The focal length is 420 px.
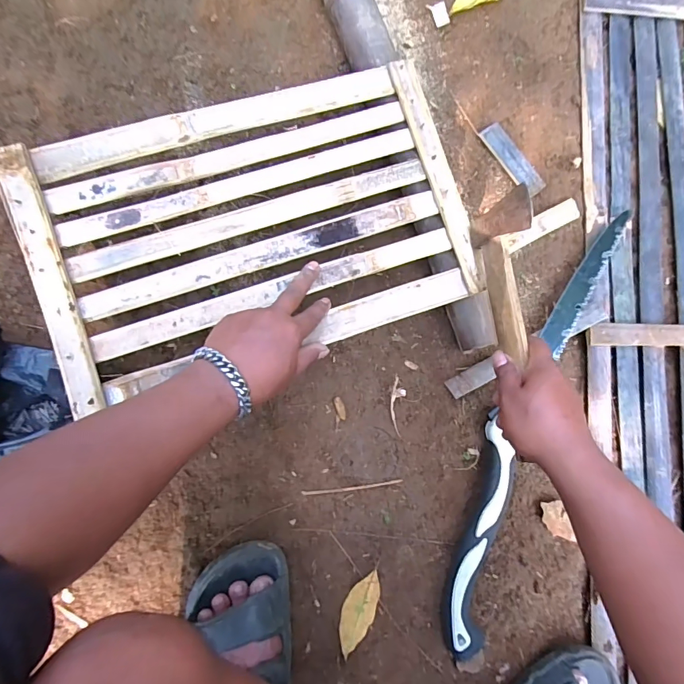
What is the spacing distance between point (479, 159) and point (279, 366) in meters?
0.42

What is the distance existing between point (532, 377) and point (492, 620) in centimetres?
35.5

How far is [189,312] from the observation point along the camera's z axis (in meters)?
0.45

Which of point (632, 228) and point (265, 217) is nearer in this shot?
point (265, 217)

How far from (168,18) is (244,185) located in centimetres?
27.1

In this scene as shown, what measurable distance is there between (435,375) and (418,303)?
0.12 m

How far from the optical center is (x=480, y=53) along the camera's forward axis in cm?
59.2

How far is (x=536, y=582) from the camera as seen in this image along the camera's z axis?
1.787 ft

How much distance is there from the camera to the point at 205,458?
0.52 metres

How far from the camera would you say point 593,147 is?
58.0cm

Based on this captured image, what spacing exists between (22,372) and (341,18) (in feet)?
1.84

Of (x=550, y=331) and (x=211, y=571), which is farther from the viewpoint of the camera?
(x=550, y=331)

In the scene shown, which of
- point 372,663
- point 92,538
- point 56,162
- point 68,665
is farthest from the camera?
point 372,663

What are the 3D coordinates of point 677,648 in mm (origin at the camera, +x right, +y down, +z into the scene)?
(209, 191, 261)

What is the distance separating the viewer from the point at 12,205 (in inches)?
16.38

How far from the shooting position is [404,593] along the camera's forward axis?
533mm

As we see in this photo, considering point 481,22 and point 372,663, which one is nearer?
point 372,663

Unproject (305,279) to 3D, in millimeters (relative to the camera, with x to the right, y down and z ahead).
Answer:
(-39, -67, 449)

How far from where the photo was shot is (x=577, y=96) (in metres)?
0.59

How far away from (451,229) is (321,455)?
32.0 cm

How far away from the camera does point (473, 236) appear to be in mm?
489

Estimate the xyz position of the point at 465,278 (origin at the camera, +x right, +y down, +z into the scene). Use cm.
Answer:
(14.5, -7.4, 49.3)

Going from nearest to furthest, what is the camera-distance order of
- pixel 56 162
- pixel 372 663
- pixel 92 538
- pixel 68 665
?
pixel 68 665 → pixel 92 538 → pixel 56 162 → pixel 372 663
